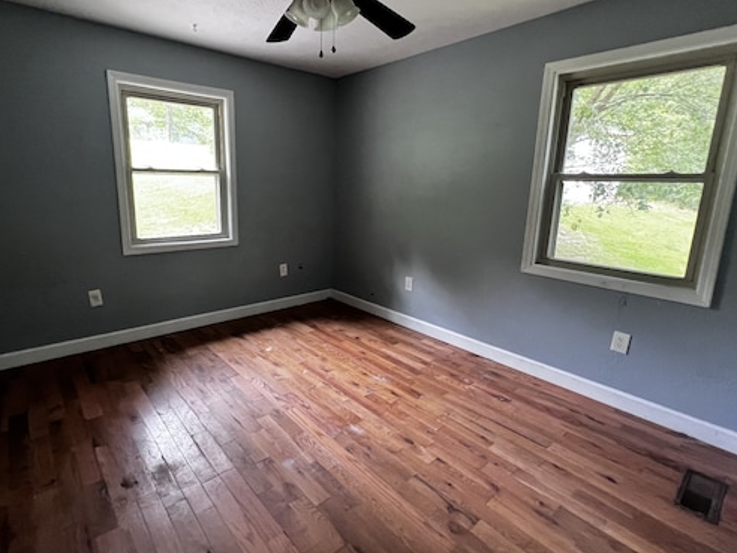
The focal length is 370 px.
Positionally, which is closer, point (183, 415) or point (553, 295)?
point (183, 415)

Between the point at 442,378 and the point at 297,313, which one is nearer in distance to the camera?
the point at 442,378

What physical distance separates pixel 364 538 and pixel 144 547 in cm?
79

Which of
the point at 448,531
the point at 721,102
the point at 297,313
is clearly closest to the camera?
the point at 448,531

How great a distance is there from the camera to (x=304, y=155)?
362 centimetres

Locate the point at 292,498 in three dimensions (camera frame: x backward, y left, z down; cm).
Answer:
(-155, 33, 92)

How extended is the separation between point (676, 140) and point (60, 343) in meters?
4.09

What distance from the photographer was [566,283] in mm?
2500

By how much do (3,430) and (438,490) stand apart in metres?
2.19

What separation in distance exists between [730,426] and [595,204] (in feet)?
4.30

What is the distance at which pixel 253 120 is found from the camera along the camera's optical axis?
10.5 ft

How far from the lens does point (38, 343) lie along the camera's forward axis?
2403 mm

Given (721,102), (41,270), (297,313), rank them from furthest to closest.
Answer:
(297,313) > (41,270) > (721,102)

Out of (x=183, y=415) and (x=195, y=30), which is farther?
(x=195, y=30)

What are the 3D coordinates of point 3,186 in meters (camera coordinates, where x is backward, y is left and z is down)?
(-2.10, 2.35, -0.58)

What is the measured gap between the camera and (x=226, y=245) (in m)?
3.24

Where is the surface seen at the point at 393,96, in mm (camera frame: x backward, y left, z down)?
(-3218, -199, -1609)

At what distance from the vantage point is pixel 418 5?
2.15 meters

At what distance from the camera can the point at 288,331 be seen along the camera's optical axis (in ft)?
10.6

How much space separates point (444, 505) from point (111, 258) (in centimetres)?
273

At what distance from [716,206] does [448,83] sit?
71.0 inches

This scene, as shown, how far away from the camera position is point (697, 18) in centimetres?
189

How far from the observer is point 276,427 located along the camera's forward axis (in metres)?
1.97
